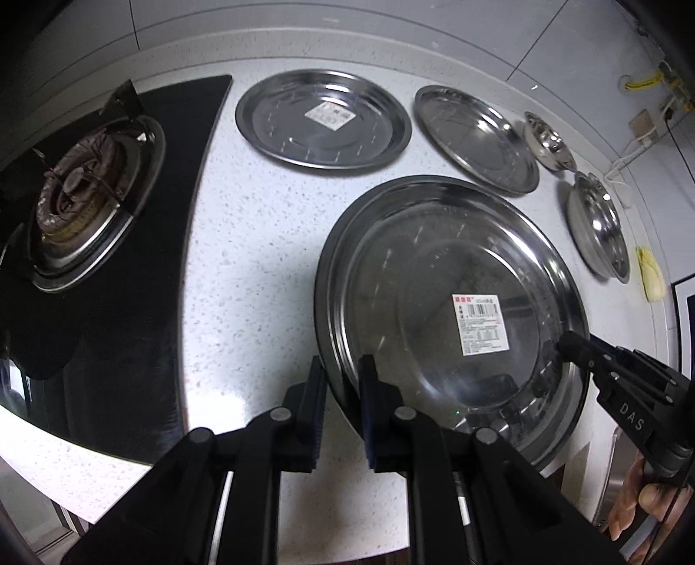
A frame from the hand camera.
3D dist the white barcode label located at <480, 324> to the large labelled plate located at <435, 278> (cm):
4.3
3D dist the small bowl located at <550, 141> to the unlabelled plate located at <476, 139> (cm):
20.6
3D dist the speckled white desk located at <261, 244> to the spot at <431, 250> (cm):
11.7
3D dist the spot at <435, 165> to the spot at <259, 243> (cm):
18.8
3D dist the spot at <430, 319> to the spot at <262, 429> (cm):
11.3
